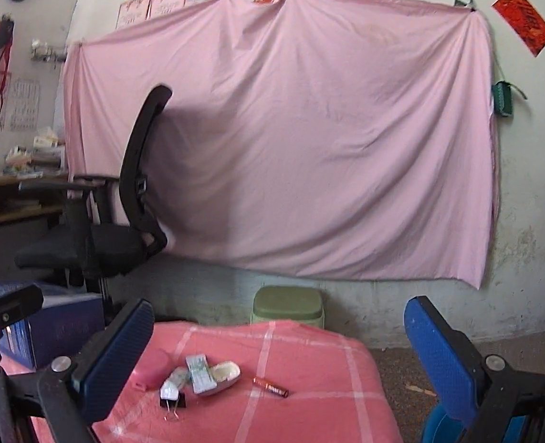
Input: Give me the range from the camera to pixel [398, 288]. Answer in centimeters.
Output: 105.1 centimeters
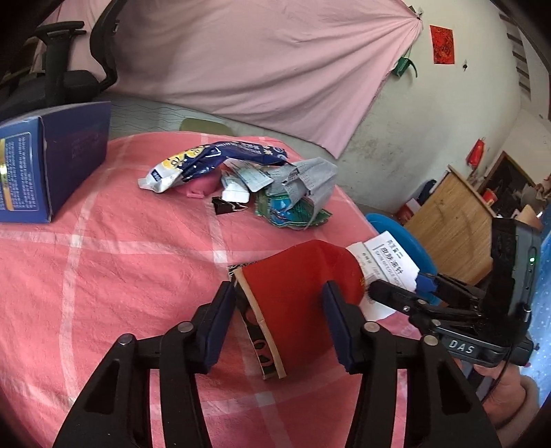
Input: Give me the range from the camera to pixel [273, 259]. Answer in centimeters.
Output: 11.0 centimeters
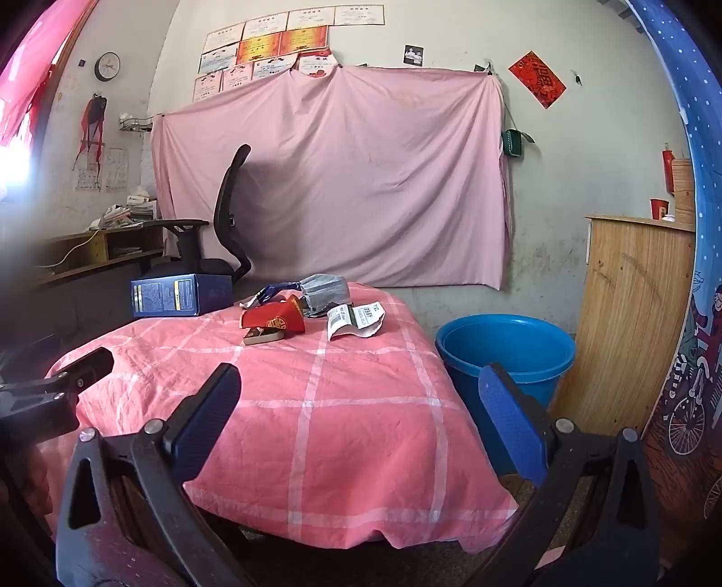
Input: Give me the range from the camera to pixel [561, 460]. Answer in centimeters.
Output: 4.6 centimeters
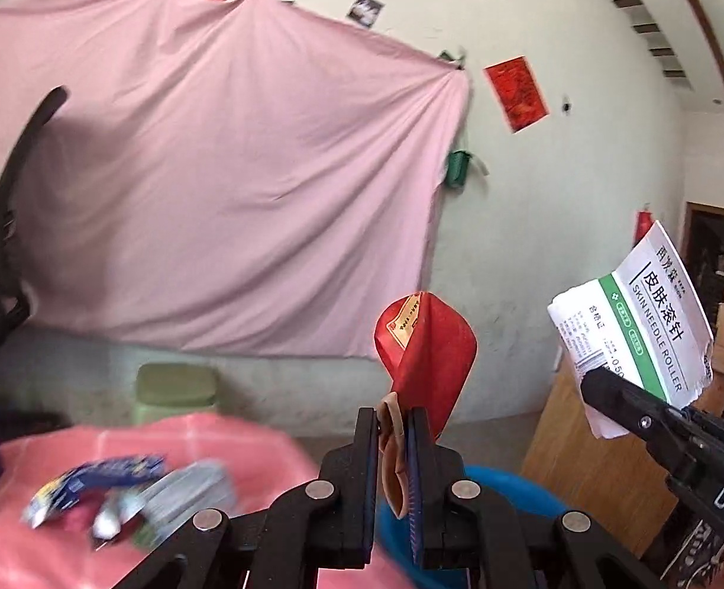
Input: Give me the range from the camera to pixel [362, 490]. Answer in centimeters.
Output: 7.6 centimeters
